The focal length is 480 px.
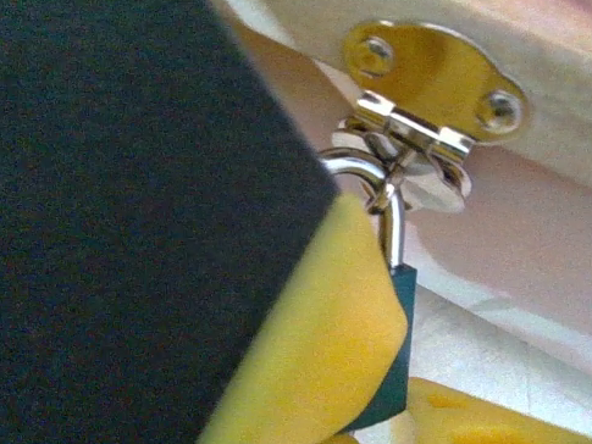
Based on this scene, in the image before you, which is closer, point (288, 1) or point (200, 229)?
point (200, 229)

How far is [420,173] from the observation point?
82 mm

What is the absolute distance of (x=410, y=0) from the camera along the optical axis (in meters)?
0.06

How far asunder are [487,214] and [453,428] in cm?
4.4

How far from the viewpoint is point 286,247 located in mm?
38

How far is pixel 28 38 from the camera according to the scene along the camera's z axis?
1.09 inches

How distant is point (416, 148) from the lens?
0.08 m

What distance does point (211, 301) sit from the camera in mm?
36

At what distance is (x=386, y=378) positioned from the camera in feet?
0.24

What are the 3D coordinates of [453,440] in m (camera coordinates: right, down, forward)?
(0.023, 0.032, 0.068)

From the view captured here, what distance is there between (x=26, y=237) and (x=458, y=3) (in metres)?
0.06

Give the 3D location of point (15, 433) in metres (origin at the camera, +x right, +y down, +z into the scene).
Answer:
(-0.018, 0.014, 0.032)

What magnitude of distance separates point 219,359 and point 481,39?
0.05 meters

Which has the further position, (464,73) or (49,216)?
(464,73)

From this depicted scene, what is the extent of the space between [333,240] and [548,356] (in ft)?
0.49

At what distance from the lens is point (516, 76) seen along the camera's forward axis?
0.205ft

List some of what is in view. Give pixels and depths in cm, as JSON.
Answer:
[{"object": "tin", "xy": [574, 245], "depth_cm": 8.9}, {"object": "padlock", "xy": [393, 392], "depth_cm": 7.6}, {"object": "brass hasp", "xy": [433, 81], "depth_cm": 6.9}]
